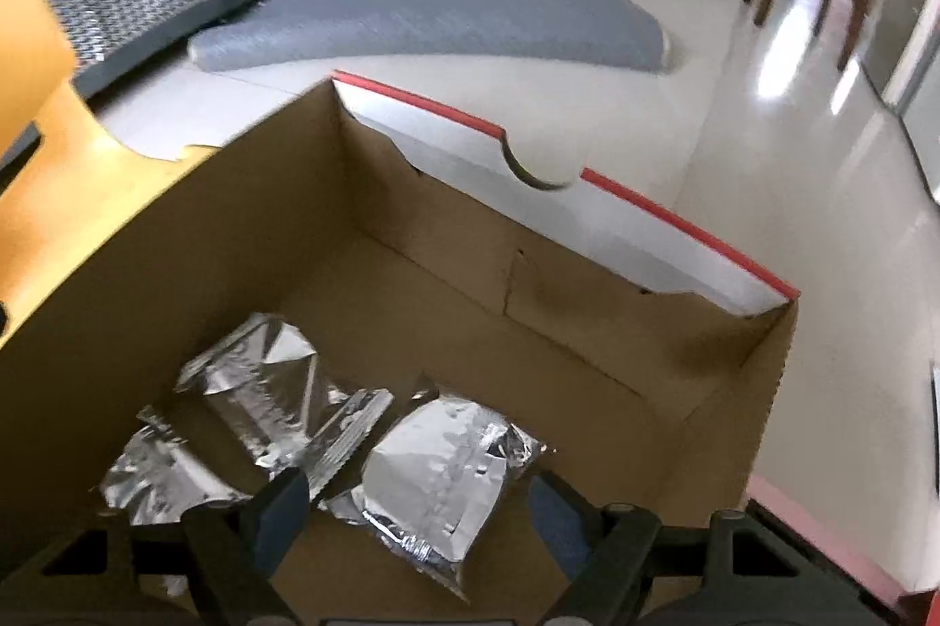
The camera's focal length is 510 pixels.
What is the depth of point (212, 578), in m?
0.065
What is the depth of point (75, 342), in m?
0.183
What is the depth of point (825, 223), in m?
0.684
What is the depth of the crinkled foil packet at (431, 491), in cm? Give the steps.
Real span ~ 7.5 cm
Edge pixels: (393, 551), (485, 407)
Span in pixels = sqrt((485 - 393)**2 + (551 - 407)**2) = 171 px
Depth = focal length * real span / span in pixels = 510 * 7.5 / 171 = 22.4 cm
